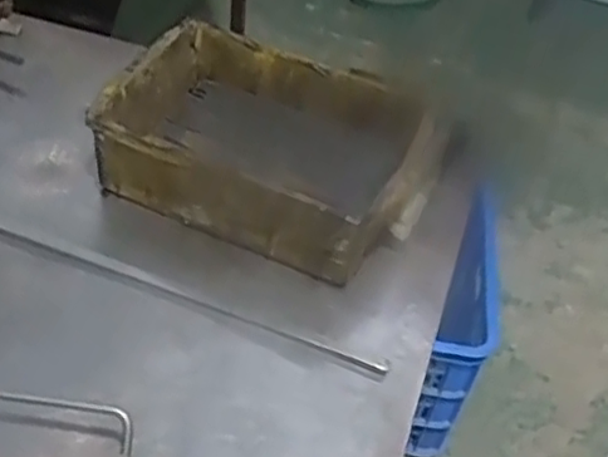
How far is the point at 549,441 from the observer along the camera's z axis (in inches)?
51.45

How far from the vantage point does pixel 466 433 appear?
4.331ft

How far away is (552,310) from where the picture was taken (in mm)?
1523

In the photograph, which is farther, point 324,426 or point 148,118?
point 148,118

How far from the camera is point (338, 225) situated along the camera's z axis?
1.839 ft

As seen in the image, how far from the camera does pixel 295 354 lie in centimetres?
54.6

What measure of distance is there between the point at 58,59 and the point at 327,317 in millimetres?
411

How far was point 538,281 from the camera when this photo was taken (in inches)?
61.92

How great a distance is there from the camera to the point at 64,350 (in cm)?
51.7

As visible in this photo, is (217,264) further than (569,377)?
No

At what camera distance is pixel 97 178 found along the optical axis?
0.646 meters

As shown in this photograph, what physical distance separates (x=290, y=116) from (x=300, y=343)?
251 mm

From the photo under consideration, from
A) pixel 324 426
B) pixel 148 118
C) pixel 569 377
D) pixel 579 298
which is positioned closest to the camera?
pixel 324 426

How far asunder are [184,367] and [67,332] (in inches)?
3.31

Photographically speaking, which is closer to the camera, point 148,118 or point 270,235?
point 270,235

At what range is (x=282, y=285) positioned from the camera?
1.955 feet

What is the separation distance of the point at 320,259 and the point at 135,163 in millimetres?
161

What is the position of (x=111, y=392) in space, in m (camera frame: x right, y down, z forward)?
(-0.129, 0.110, 0.511)

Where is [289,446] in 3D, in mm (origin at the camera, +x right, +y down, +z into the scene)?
(-9, 141, 499)

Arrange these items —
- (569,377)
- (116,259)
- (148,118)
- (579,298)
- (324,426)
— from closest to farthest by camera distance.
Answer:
(324,426) < (116,259) < (148,118) < (569,377) < (579,298)

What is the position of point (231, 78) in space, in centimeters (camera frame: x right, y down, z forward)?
(-6.7, -13.9, 72.6)

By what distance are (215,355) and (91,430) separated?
100 millimetres

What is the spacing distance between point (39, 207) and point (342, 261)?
247 millimetres
